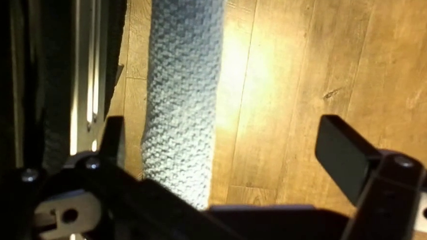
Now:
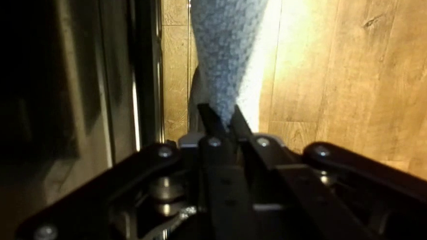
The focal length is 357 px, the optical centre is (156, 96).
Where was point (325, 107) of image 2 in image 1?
[285, 175]
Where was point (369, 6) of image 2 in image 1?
[329, 79]
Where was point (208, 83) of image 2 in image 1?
moved
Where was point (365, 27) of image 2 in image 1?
[325, 98]
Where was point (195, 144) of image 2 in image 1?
on the gripper
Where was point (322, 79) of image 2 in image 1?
[283, 146]
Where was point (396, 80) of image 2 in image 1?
hidden
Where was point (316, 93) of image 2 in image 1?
[277, 160]
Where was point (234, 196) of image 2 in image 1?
on the gripper
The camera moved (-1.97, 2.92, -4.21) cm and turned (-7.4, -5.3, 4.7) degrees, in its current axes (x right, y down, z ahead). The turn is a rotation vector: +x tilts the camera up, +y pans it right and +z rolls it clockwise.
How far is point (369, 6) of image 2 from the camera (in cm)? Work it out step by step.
Same point in image 1: (329, 79)
Lens distortion: small
Corrected for the turn = (329, 79) rotated by (7.4, 5.3, -4.7) degrees = (371, 13)
Shift in y = 13 - 6 = 7 px, too small to triangulate
Depth by eye: about 96.2 cm
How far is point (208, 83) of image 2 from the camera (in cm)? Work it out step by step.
Same point in image 1: it moved, so can't triangulate
Depth by eye: about 16.2 cm
